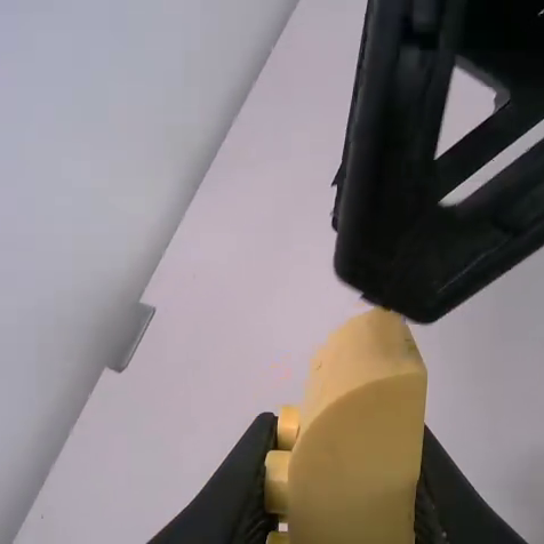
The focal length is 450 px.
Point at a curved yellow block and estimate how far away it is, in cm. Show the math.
Position in the image: (357, 452)
Endpoints: (301, 423), (422, 433)
Size in pixels = √((422 - 301)² + (433 - 423)²) = 121 px
Physical size ≈ 1.9 cm
Depth = focal length × physical size / size in pixels = 450 × 1.9 / 121 = 7.1 cm
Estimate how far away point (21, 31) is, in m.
0.35
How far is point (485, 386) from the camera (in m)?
0.25
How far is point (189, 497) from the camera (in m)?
0.31
